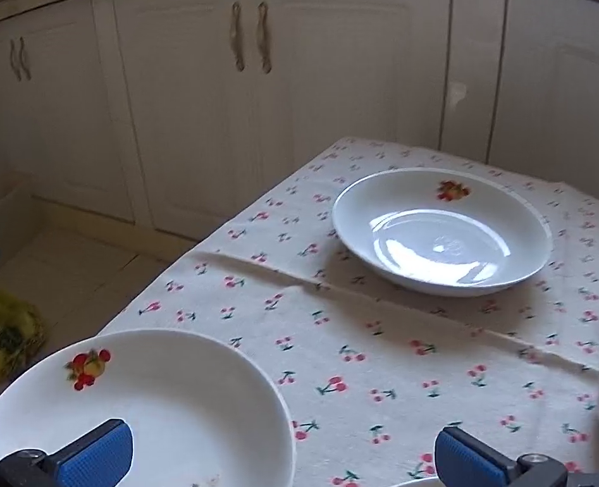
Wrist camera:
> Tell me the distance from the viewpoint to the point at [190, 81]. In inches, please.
The depth is 38.6 in.
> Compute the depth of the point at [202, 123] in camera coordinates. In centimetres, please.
Around 102.8 cm.
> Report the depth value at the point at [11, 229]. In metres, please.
The depth is 1.448 m.
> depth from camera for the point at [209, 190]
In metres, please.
Close to 1.127 m.
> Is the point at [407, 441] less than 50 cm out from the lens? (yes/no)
Yes.
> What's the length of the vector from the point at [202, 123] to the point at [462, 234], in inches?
About 30.1 in apart.
